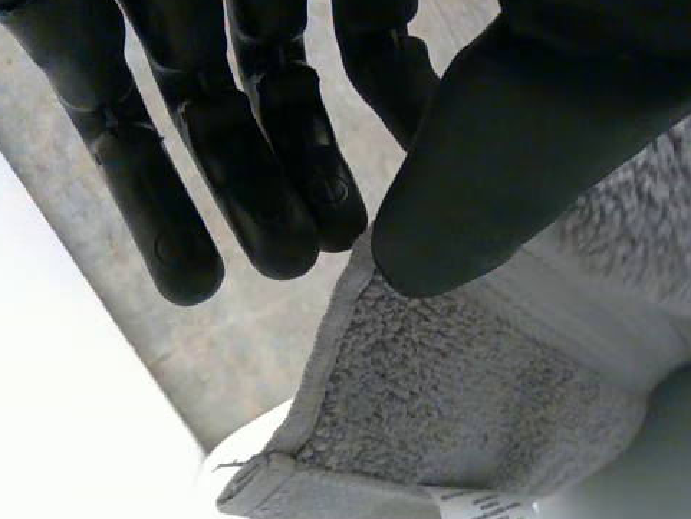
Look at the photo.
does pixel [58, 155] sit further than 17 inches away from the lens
yes

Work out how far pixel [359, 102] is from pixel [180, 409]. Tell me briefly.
That's roughly 18.4 inches.

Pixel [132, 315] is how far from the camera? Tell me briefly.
About 28.9 inches from the camera.

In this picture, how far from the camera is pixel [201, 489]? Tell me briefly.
The camera is 25.9 inches from pixel [201, 489].

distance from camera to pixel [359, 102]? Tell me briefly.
Around 28.4 inches.

